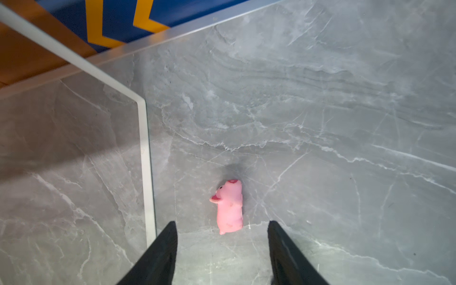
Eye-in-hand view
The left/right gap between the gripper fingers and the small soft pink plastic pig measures 0.6 centimeters to the right.
